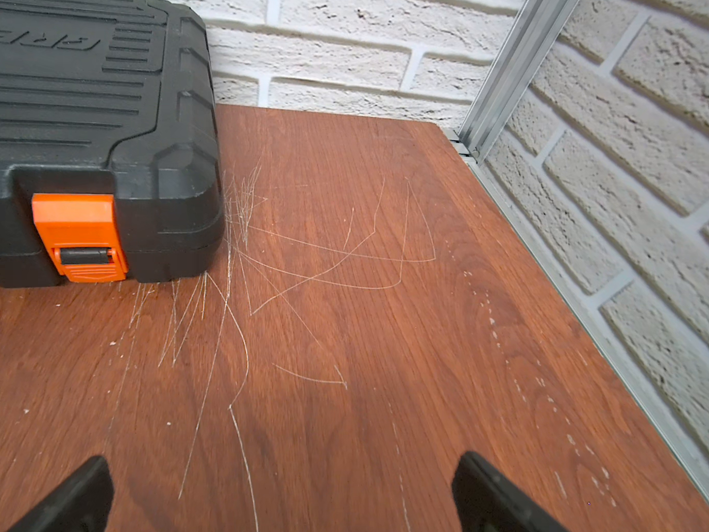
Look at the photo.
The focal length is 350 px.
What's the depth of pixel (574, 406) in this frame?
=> 23.4 centimeters
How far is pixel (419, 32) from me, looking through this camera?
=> 39.3 centimeters
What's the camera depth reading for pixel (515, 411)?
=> 21.7 centimeters
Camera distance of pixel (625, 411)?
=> 24.6 centimeters
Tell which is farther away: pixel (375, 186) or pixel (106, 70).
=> pixel (375, 186)
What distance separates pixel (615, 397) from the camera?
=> 25.1 centimeters
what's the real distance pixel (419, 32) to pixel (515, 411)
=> 35.3 centimeters
